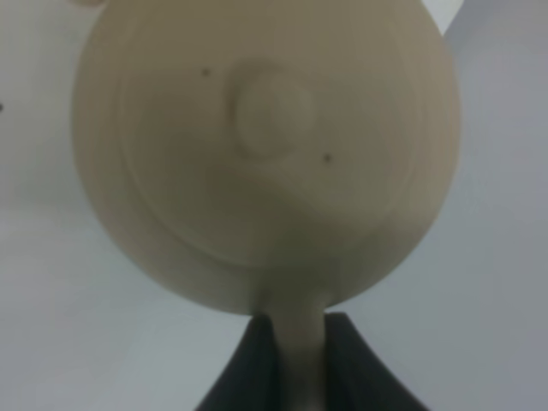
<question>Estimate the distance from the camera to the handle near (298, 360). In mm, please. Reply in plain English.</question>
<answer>Depth: 105 mm.</answer>
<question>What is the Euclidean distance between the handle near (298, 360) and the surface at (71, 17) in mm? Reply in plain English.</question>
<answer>About 128 mm.</answer>
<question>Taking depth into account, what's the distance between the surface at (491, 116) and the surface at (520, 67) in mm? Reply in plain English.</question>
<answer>Looks like 30 mm.</answer>
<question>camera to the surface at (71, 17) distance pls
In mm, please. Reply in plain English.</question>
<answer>Close to 165 mm.</answer>
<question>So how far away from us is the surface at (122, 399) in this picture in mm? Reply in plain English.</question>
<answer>About 321 mm.</answer>
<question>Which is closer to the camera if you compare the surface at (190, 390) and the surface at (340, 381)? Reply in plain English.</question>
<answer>The closer one is the surface at (340, 381).</answer>
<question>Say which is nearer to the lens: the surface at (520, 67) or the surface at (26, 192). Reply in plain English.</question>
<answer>Going with the surface at (26, 192).</answer>
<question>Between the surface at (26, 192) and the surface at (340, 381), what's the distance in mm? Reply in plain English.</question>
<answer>Just about 148 mm.</answer>
